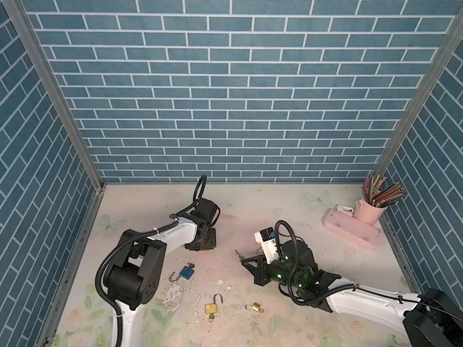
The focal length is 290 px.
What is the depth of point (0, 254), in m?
0.72
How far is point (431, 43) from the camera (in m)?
0.85
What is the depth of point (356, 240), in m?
1.04
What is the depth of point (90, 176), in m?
1.22
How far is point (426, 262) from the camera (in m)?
0.95
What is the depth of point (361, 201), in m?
1.05
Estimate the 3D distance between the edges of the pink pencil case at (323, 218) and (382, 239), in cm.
21.2
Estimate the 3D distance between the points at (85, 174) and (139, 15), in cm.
64.6
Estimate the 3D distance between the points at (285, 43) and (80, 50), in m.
0.61
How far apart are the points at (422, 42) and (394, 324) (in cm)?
82.7
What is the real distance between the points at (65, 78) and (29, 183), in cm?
36.1
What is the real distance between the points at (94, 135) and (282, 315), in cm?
92.5
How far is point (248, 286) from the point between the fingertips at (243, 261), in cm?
14.0
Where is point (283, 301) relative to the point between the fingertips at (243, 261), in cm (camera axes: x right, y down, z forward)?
13.1, 13.7, 6.4
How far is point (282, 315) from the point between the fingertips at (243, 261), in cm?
21.3
